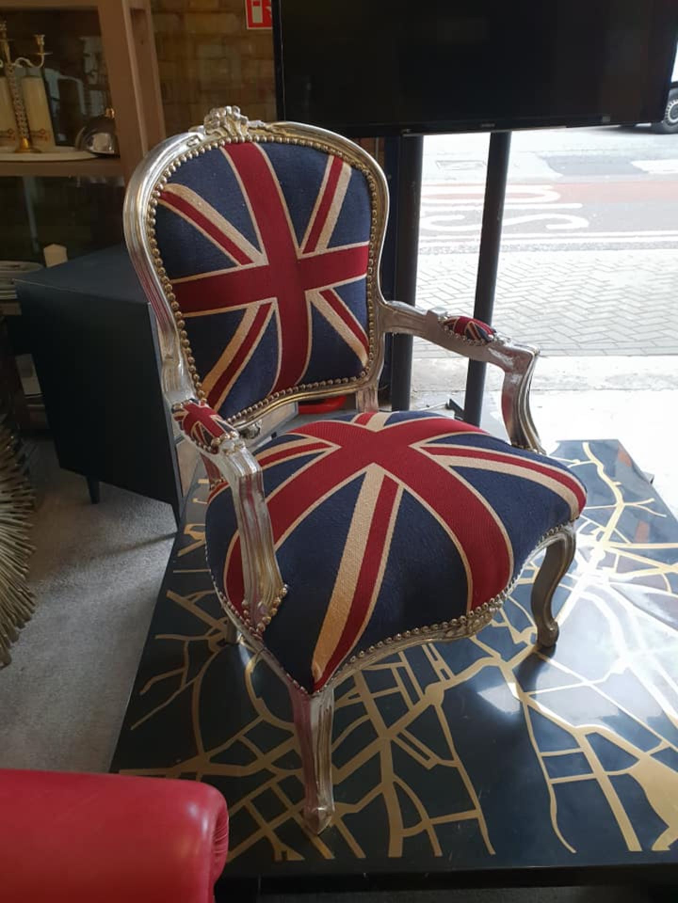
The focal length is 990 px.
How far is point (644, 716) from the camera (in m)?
1.569
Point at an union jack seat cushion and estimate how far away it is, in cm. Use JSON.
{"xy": [388, 531], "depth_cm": 134.4}
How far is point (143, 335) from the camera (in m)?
1.932
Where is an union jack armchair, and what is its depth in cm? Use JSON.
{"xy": [341, 480], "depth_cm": 142.7}
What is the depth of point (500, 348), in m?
1.603
